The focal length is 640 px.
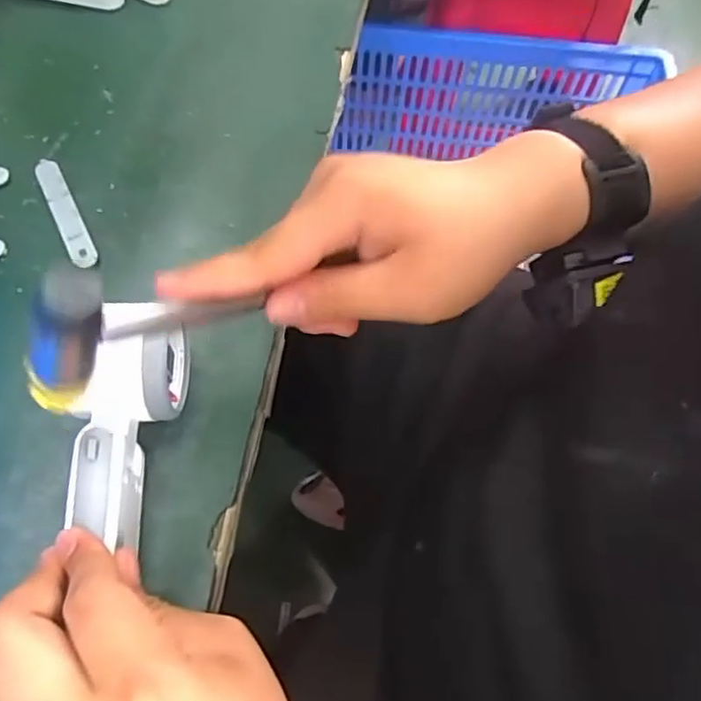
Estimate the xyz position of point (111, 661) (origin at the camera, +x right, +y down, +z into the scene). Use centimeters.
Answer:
(-7.8, 10.1, 21.1)

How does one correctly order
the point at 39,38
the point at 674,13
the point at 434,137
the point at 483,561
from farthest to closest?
the point at 674,13 → the point at 434,137 → the point at 39,38 → the point at 483,561

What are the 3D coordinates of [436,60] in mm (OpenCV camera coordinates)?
(137, -464, 1005)

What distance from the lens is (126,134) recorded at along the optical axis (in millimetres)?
425

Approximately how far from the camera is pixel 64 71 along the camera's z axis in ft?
1.473

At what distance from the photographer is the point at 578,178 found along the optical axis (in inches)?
11.56

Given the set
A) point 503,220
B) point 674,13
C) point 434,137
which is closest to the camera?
point 503,220

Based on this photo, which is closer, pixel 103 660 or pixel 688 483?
pixel 103 660

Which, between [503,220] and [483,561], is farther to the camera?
[483,561]

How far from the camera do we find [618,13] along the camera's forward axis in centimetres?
105.1

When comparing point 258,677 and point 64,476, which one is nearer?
point 258,677

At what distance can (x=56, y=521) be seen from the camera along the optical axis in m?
0.314

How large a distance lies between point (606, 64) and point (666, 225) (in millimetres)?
817

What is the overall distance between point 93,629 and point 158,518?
0.096 m

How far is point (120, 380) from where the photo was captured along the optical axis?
0.314 meters

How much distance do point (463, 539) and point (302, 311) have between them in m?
0.146

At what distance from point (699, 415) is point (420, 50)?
2.914 ft

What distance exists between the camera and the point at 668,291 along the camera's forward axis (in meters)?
0.292

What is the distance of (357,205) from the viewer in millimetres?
259

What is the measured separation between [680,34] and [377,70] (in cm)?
104.9

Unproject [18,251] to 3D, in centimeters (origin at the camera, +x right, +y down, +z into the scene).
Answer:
(-20.4, -6.1, 37.7)

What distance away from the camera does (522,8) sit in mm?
1024

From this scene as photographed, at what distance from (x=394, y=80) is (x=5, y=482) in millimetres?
930
